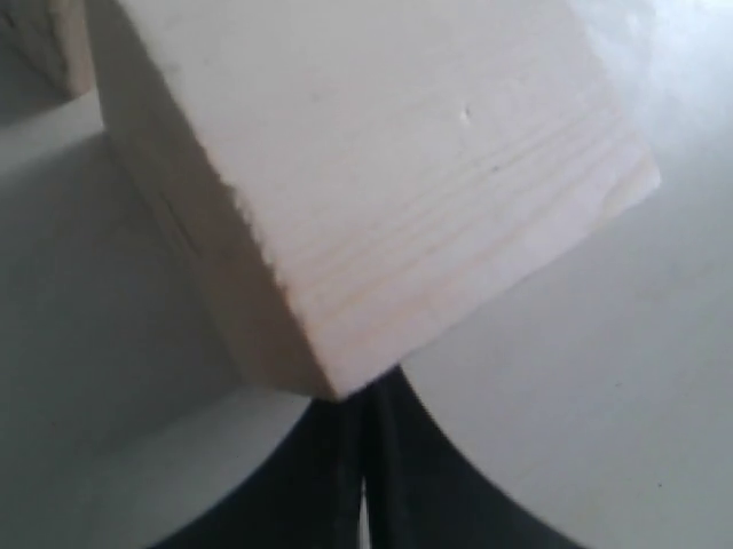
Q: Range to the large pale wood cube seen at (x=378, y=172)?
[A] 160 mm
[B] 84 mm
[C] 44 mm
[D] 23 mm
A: [B]
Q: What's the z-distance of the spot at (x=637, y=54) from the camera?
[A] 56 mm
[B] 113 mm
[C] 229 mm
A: [C]
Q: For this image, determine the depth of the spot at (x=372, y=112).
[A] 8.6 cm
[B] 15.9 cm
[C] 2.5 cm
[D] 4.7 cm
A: [A]
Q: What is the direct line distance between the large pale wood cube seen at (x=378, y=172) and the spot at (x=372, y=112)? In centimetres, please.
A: 0.9 cm
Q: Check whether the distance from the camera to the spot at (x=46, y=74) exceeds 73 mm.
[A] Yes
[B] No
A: [A]
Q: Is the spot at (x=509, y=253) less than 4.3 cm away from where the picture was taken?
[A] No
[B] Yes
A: [A]
